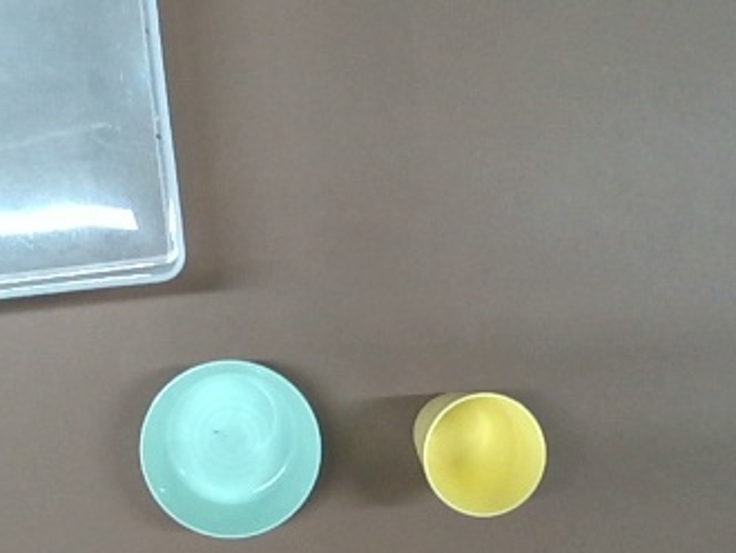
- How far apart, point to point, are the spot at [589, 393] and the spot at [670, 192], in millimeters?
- 150 millimeters
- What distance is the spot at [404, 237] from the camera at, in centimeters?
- 61.4 centimeters
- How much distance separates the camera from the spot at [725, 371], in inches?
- 25.4 inches
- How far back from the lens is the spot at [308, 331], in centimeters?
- 60.5 centimeters
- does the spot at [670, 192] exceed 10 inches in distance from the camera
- yes
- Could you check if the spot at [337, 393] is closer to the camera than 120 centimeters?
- yes
